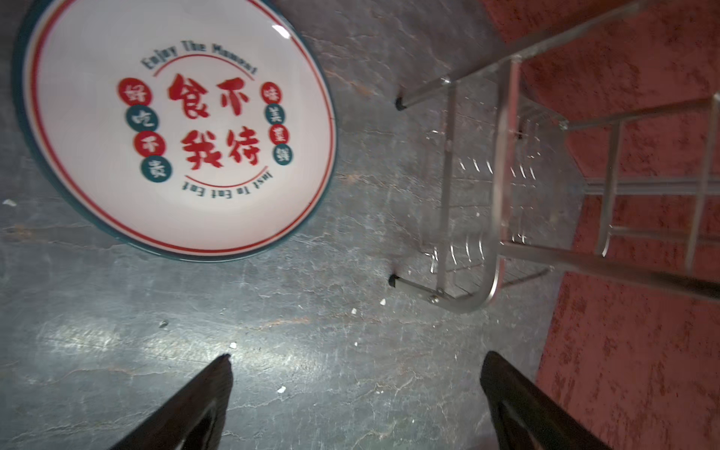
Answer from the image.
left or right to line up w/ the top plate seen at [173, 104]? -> left
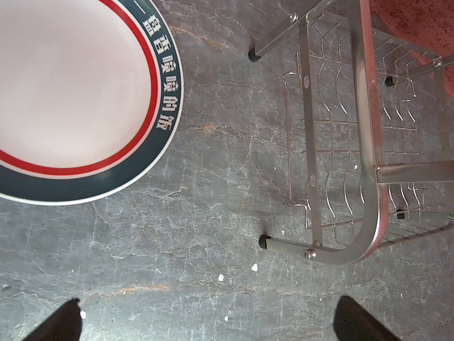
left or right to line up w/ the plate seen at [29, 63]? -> left
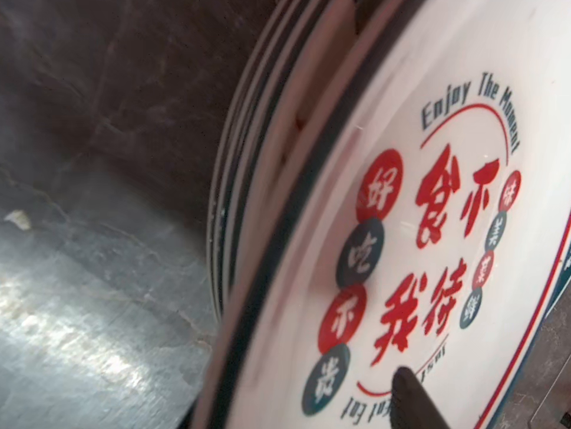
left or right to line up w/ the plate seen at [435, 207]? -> right
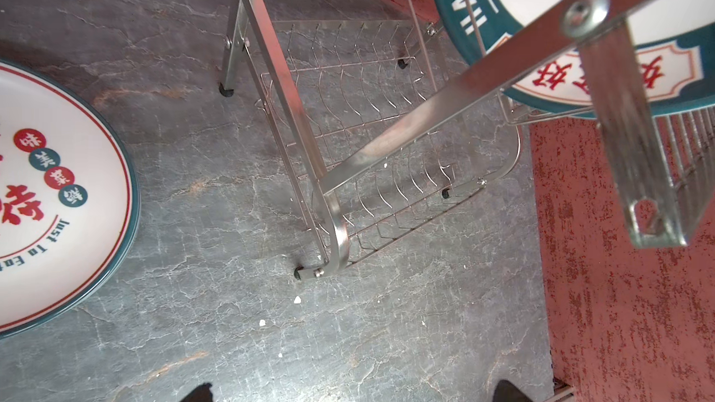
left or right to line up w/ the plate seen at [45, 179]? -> left
